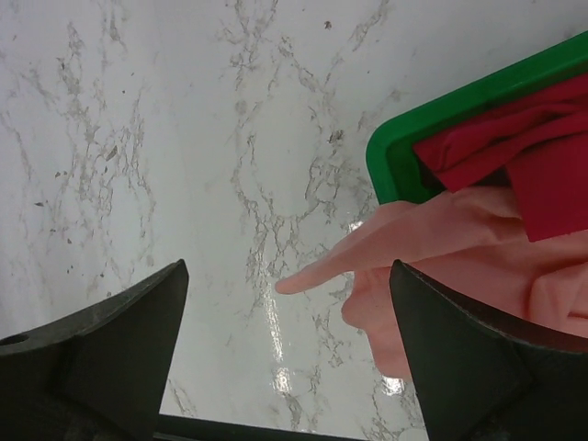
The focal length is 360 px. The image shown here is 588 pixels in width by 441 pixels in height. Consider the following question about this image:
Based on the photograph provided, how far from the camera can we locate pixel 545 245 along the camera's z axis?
0.17m

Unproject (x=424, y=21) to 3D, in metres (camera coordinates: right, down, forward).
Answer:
(0.085, -0.129, 0.229)

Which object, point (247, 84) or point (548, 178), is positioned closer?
point (548, 178)

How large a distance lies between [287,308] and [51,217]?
38.9 cm

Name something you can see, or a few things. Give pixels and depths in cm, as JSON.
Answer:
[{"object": "salmon-pink shirt", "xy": [441, 249], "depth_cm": 16.1}, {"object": "green bin", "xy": [432, 120], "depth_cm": 17.0}]

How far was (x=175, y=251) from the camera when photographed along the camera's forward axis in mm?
364

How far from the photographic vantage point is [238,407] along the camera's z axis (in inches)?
13.08

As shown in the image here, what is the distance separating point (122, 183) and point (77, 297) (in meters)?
0.18

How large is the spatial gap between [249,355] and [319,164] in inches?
7.07

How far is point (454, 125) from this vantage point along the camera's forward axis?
0.17m

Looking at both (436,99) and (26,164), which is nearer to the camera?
(436,99)

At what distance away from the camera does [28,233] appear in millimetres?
532

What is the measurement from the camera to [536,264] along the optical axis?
0.18 m

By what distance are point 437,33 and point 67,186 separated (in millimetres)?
461

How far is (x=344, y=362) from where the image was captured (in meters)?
0.27

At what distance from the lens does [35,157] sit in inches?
19.97

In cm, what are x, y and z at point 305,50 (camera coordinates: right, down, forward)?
(1.0, -13.2, 27.5)

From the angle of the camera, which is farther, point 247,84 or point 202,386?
point 202,386
